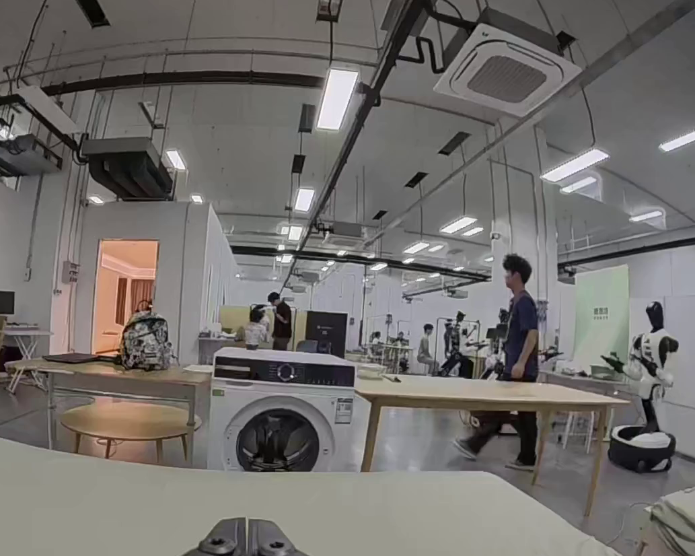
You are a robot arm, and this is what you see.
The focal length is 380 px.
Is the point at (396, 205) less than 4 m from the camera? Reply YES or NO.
NO
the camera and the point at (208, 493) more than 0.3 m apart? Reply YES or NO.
YES
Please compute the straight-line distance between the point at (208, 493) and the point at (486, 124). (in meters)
Approximately 8.05 m
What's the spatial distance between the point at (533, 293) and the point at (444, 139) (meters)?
Approximately 3.67 m
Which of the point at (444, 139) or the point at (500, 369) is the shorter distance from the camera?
The point at (500, 369)
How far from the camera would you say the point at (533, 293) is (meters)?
Approximately 6.54 m
